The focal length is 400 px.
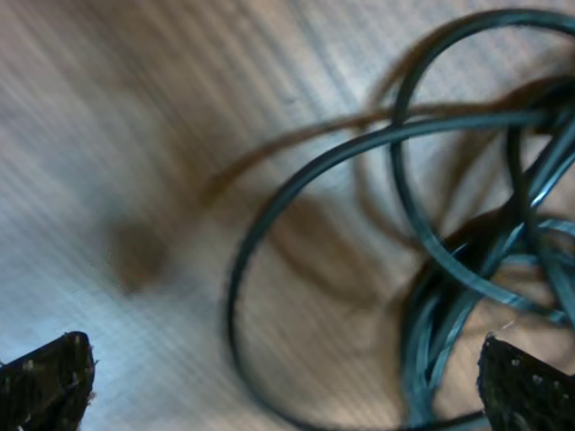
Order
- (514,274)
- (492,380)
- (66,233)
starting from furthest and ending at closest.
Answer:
(514,274) → (66,233) → (492,380)

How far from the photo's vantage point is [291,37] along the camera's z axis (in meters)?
0.107

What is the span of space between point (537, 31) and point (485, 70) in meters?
0.020

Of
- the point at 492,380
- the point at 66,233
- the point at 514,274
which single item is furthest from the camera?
the point at 514,274

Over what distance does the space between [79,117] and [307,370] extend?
102mm

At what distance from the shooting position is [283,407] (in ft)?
0.441

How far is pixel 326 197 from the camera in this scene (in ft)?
0.391

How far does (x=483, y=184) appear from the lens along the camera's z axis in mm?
126

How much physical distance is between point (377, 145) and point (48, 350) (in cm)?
9.5

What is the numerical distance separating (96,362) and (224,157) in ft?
0.239

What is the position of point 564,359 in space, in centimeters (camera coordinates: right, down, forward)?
(10.6, 5.5, 14.9)

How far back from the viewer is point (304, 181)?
0.379 ft

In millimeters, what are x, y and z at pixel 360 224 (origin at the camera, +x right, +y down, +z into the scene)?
(22, 3, 123)

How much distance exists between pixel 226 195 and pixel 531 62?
0.329ft

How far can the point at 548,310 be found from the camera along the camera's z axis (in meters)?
0.141

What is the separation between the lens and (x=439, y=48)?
11.3cm

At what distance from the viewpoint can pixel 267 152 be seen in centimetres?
11.3

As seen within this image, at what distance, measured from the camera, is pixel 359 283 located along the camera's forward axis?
0.128 m

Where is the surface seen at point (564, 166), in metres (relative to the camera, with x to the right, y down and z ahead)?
(0.082, -0.015, 0.116)

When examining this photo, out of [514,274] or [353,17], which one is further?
[514,274]

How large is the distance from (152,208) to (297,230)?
42 mm

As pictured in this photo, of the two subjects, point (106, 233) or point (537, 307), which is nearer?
point (106, 233)
